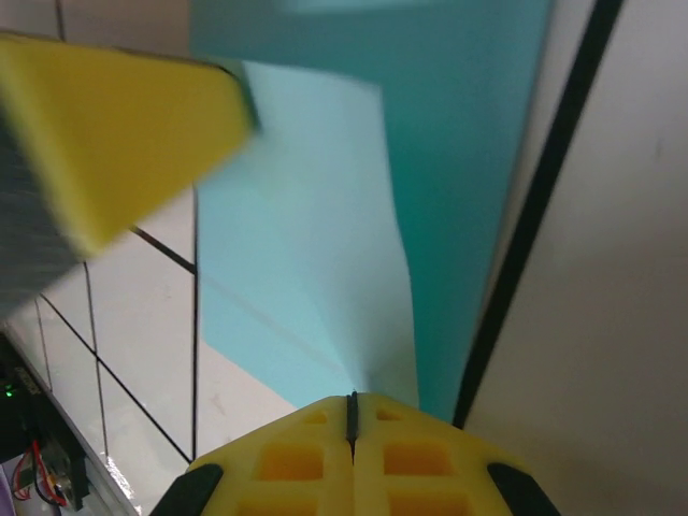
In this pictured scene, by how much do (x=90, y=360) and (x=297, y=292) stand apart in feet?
0.66

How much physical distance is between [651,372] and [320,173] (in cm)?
7.6

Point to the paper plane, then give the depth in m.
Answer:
(452, 151), 0.080 m

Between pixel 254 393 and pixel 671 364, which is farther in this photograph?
pixel 254 393

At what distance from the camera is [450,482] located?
0.192 ft

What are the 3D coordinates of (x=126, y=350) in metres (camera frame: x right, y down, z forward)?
(-0.109, 0.044, 0.212)

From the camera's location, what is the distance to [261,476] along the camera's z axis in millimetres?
67

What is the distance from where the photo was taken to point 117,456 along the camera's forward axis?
0.27 metres

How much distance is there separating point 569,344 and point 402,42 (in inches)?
2.51

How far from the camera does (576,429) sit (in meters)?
0.08

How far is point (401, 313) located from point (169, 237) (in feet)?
0.33

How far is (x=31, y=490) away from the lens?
0.37m

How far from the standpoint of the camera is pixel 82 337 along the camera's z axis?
0.25 metres

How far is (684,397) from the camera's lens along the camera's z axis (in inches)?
2.57

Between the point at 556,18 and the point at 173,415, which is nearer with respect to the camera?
the point at 556,18

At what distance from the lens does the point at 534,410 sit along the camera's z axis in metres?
0.08

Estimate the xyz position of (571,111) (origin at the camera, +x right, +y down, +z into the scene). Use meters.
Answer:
(0.036, -0.024, 0.066)

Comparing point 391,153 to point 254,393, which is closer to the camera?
point 391,153
